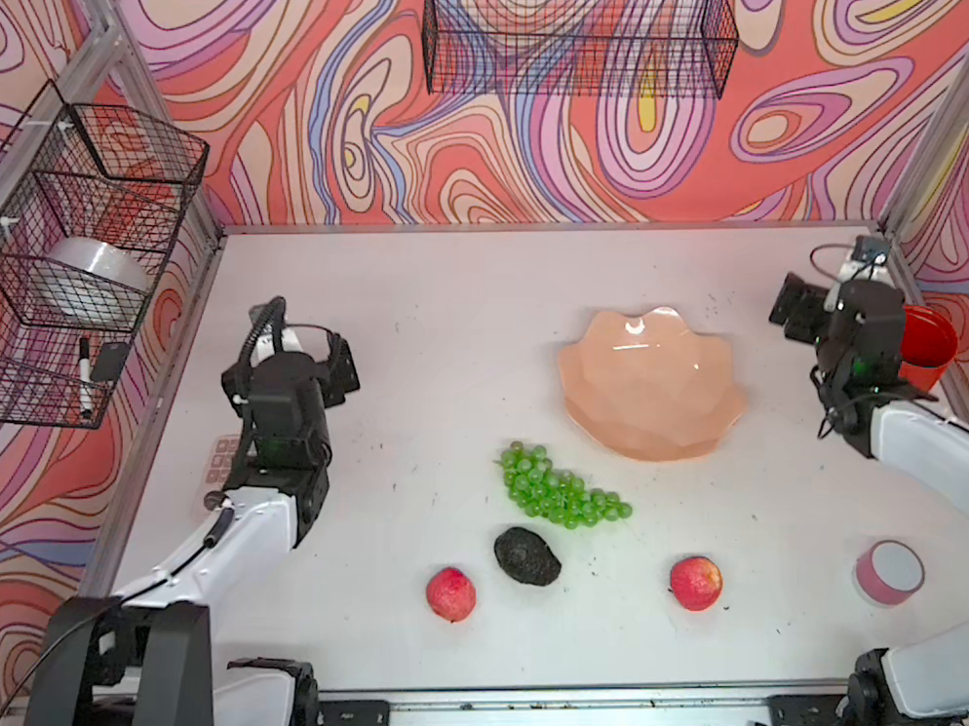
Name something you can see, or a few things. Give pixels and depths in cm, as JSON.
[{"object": "dark fake avocado", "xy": [520, 550], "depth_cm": 82.8}, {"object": "green fake grape bunch", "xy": [532, 481], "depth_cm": 87.8}]
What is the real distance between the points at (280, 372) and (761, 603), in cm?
61.5
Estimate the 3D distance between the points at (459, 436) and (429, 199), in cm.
44.0
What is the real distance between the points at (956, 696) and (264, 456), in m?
0.625
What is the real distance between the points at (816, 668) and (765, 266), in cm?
62.0
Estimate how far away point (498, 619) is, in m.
0.839
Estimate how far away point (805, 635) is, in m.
0.836
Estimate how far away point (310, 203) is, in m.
1.237
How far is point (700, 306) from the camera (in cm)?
113.5
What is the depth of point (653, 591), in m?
0.854
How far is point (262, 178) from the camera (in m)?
1.198
